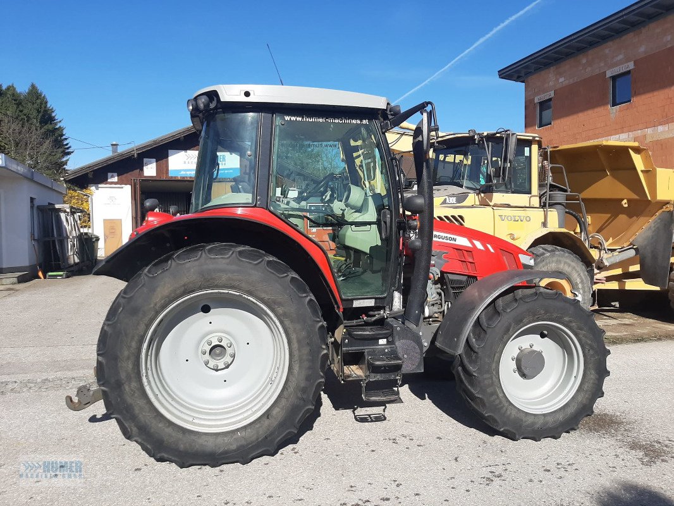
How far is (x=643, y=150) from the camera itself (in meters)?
7.57

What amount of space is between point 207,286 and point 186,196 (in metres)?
22.1

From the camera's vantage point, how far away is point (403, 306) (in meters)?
4.02

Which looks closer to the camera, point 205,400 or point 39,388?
point 205,400

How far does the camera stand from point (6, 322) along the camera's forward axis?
26.0 feet

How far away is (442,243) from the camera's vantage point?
4180 mm

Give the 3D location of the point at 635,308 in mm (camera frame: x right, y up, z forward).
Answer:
(5232, -982, 8836)

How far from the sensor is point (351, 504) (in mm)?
2717

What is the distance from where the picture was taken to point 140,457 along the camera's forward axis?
3.22m

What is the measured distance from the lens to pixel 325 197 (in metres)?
3.53

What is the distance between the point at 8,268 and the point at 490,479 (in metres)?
14.2

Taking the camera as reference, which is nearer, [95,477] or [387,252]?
[95,477]

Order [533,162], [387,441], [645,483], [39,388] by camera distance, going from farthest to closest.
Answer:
[533,162], [39,388], [387,441], [645,483]

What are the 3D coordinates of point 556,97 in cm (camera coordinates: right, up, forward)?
(777, 551, 1781)

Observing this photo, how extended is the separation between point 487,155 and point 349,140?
3.96 metres

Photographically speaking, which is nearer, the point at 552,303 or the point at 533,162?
the point at 552,303

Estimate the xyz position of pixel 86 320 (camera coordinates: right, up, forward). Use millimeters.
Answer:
(-4069, -1103, 8172)

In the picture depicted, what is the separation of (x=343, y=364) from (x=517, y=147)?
16.7ft

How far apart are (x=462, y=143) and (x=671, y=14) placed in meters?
11.1

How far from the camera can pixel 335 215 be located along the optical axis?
11.6 ft

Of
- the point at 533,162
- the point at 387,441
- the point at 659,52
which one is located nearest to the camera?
the point at 387,441

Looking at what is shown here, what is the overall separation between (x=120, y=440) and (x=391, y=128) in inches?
114

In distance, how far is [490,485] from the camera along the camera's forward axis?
2.89 m
